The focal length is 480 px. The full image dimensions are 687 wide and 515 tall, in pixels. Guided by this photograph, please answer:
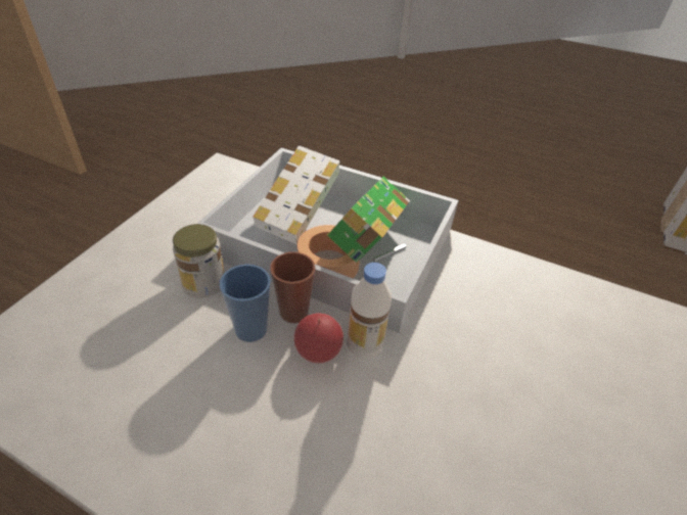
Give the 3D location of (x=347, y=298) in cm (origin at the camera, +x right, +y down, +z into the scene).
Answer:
(0.5, 6.9, 79.9)

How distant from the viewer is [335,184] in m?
1.041

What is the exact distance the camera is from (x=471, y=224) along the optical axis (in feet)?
8.021

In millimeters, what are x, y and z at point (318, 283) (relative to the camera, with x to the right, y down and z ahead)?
(-43, 44, 807)

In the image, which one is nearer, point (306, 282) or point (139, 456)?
point (139, 456)

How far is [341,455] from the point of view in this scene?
25.18 inches

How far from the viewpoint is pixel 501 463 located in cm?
64.6

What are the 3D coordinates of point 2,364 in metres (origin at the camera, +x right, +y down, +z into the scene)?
(-0.518, 0.162, 0.706)

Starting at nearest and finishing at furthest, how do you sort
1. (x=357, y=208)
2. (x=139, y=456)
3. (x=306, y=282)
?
(x=139, y=456)
(x=306, y=282)
(x=357, y=208)

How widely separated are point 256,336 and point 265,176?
0.395 m

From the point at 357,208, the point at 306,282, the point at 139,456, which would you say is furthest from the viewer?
the point at 357,208

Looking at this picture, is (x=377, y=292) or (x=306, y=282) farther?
(x=306, y=282)

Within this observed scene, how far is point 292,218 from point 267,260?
3.68 inches

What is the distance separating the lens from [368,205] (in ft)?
2.709

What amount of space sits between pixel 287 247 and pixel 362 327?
288 mm

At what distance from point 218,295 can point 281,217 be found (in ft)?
0.591

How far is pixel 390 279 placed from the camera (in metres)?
0.879

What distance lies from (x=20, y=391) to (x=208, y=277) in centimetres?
31.3

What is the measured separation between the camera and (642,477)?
2.115 ft

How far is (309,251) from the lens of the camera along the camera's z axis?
850mm

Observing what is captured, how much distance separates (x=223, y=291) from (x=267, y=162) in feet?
1.338

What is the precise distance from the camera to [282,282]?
0.717 m
